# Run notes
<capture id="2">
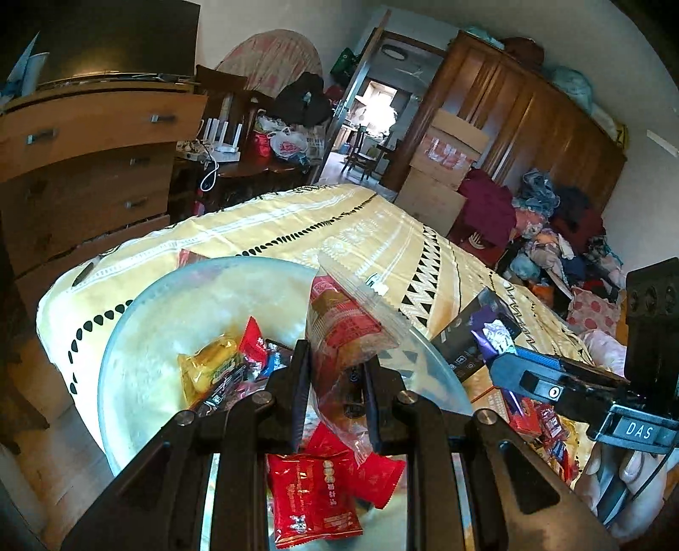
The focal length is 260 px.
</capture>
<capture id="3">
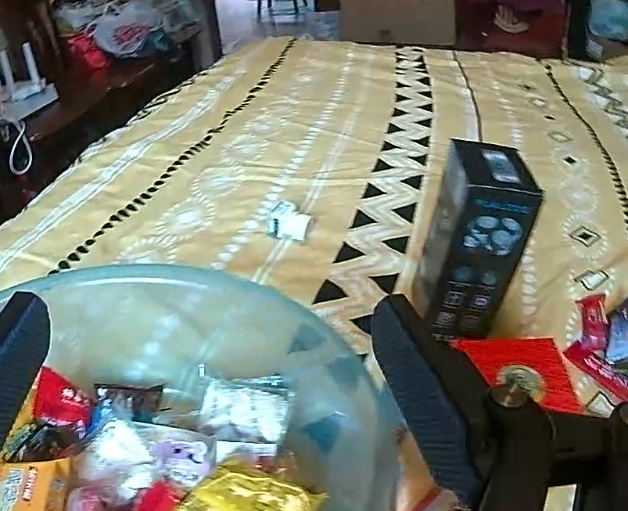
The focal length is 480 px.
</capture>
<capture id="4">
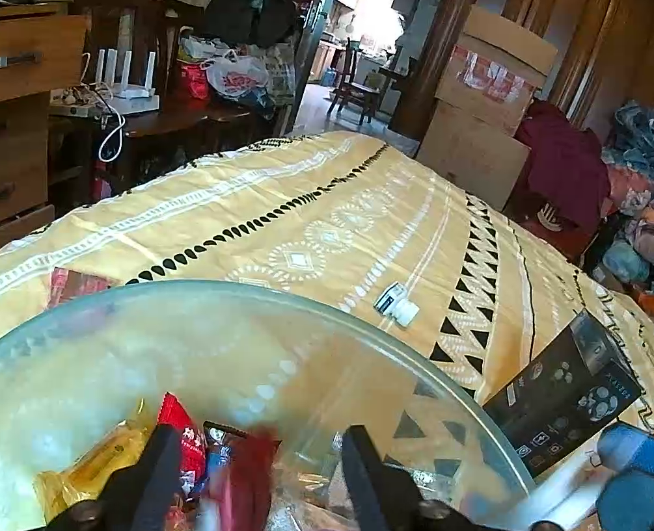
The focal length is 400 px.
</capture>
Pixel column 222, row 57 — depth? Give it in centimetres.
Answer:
160.2 centimetres
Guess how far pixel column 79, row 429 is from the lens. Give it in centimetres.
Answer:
19.2 centimetres
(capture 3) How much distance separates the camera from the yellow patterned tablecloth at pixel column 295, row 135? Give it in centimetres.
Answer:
83.7 centimetres
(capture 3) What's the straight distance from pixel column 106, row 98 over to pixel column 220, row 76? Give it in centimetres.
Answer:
61.9 centimetres
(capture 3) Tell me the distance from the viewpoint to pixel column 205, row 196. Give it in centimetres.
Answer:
68.3 centimetres
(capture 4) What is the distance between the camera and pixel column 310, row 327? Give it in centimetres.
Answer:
28.4 centimetres
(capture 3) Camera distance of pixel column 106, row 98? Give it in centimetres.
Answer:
146.4 centimetres
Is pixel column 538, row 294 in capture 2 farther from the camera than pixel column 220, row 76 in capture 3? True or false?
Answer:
True
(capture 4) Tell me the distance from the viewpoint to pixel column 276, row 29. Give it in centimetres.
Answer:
175.0 centimetres
